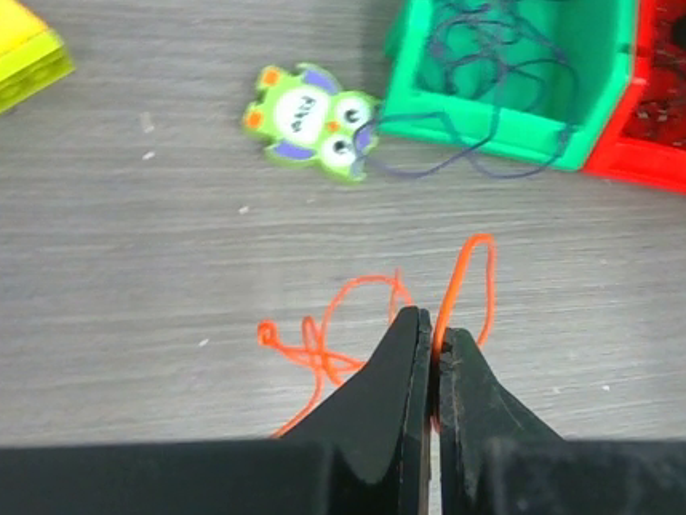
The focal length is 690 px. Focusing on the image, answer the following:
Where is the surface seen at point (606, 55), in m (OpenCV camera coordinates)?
(0.143, -0.110, 0.355)

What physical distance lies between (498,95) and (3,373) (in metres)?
0.302

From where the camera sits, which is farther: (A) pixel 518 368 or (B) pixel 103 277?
(A) pixel 518 368

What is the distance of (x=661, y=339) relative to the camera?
41.9 cm

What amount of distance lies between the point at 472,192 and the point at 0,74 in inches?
9.71

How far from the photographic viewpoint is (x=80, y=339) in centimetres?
36.8

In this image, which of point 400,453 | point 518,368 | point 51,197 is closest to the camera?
point 400,453

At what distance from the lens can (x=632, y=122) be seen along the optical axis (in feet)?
1.400

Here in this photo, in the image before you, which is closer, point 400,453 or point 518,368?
point 400,453

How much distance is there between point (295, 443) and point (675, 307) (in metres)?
0.445

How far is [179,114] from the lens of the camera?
15.14 inches

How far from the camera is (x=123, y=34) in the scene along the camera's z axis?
0.384m

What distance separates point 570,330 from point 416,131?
0.155 m

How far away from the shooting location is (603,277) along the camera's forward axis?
41.6cm

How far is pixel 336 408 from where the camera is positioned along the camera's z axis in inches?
3.62

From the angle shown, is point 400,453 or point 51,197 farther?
point 51,197

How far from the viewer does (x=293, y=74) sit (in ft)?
1.300

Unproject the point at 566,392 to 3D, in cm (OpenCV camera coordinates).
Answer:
(13.6, 8.2, 40.6)

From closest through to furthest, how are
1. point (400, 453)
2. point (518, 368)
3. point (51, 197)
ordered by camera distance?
point (400, 453) → point (51, 197) → point (518, 368)

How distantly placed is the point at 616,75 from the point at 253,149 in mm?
200

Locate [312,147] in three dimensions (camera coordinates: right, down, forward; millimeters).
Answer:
(-15, -59, 376)

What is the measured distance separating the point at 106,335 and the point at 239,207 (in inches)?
3.64

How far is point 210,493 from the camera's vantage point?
0.111ft
